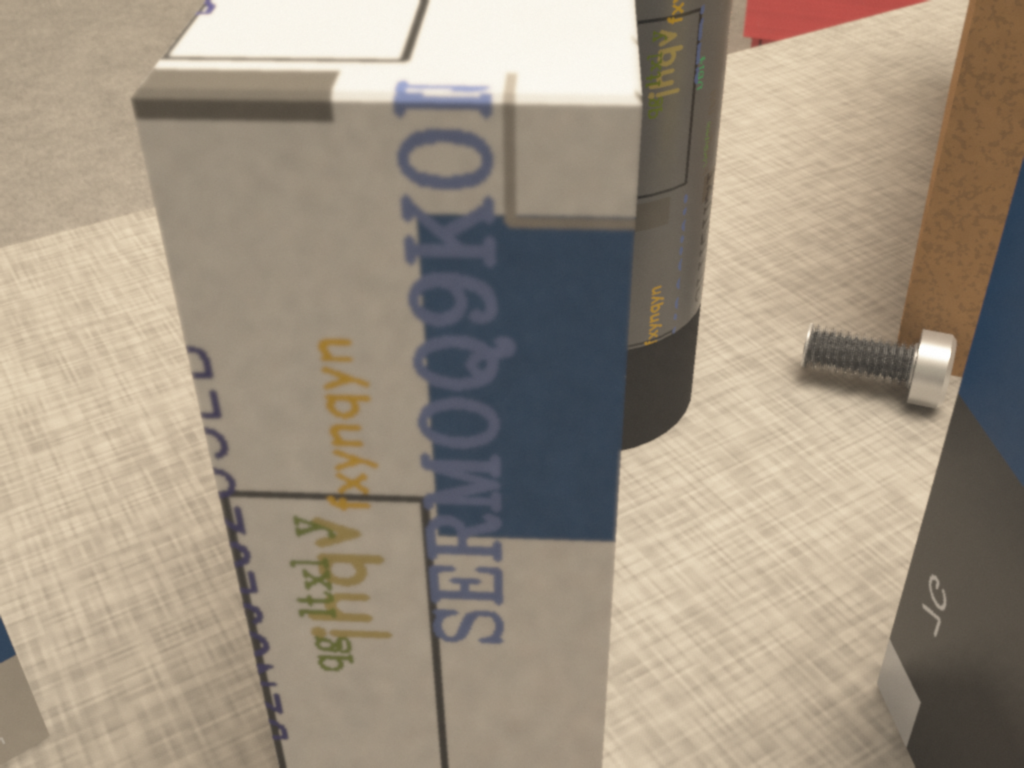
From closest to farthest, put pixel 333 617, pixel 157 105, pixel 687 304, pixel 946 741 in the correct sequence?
pixel 157 105
pixel 333 617
pixel 946 741
pixel 687 304

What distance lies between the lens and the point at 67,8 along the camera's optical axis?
2680mm

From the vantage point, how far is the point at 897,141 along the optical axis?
549 millimetres

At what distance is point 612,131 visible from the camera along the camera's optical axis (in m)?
0.12

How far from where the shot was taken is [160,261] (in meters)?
0.47

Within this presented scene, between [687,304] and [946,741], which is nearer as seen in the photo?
[946,741]

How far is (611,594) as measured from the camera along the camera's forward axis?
166mm

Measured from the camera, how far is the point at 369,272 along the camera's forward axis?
13.5 cm

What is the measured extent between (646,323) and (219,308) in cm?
22.1

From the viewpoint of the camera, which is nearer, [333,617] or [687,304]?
[333,617]

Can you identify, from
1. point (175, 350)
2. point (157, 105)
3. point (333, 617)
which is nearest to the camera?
point (157, 105)

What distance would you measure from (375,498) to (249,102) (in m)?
0.06

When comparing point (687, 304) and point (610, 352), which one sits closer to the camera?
point (610, 352)

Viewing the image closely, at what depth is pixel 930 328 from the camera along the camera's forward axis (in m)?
0.40

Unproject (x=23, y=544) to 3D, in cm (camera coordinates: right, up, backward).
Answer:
(-14.4, -4.7, -34.4)

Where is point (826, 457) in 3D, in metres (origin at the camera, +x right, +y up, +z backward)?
(0.100, -0.023, -0.371)

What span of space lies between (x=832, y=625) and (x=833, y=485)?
0.06 metres

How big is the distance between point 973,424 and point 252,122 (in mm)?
169

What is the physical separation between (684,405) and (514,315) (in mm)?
255

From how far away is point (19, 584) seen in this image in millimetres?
332

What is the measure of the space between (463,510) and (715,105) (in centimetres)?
20.0

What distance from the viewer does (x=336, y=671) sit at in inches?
7.06

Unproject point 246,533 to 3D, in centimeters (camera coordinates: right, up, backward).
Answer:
(-3.7, -2.1, -16.2)
